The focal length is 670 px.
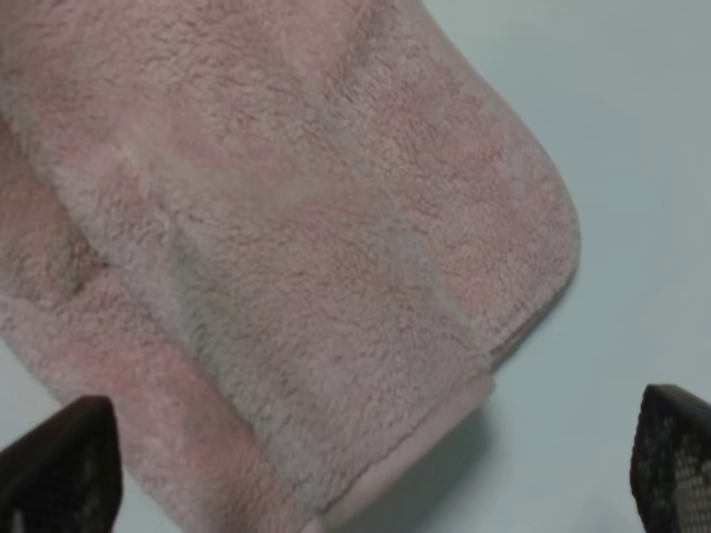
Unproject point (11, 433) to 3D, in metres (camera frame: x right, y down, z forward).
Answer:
(-0.105, 0.050, 0.207)

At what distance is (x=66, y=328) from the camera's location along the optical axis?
204 mm

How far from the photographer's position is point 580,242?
0.754 ft

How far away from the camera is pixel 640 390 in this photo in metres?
0.24

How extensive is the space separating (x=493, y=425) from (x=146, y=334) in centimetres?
11.8

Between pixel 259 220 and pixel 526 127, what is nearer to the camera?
pixel 259 220

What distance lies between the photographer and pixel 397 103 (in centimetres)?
21.9

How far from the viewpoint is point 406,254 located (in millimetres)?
187

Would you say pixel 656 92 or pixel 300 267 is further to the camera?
pixel 656 92

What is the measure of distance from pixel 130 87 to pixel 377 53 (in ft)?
0.26

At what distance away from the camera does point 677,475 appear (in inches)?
4.17

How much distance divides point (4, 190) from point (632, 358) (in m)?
0.21

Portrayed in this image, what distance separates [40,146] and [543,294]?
0.16 metres

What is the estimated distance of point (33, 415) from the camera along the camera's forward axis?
20.7 centimetres

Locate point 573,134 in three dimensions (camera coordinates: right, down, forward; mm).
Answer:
(74, -46, 234)

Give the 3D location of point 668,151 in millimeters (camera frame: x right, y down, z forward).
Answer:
(108, -41, 240)

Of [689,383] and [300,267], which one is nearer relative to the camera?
[300,267]

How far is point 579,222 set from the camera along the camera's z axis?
0.759ft

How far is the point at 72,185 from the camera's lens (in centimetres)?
18.2

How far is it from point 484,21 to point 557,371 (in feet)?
0.40

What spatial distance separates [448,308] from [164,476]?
97 mm
